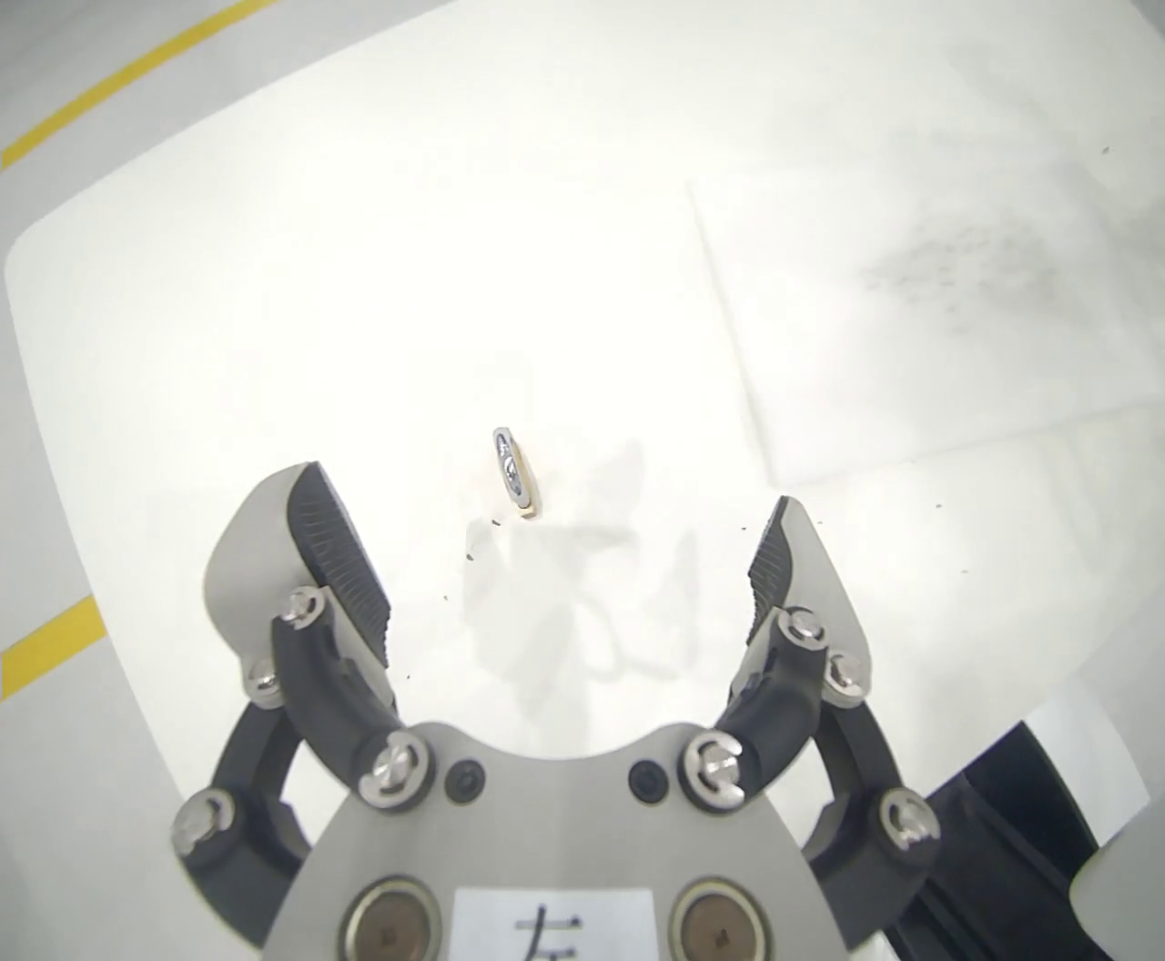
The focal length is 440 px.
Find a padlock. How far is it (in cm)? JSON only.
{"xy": [512, 470], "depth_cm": 22.5}
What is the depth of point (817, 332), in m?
0.259
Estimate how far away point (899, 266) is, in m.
0.263
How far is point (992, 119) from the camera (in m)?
0.281
